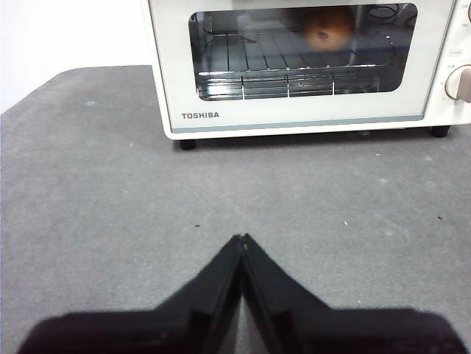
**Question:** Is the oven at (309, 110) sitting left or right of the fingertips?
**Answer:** right

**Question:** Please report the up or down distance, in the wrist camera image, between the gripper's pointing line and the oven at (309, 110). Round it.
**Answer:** up by 1 cm

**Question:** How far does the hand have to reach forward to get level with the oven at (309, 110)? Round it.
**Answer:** 28 cm

